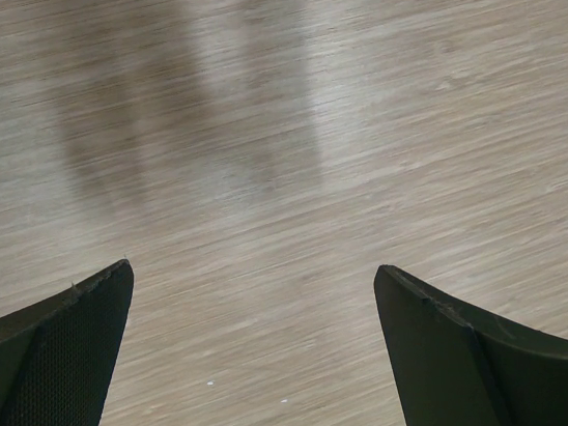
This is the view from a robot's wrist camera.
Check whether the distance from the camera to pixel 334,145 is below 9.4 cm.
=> No
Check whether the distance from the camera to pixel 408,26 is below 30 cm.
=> Yes
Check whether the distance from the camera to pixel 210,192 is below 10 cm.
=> No
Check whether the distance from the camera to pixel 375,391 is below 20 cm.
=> No
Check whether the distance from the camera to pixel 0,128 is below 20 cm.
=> Yes
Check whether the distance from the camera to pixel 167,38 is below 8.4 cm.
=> No
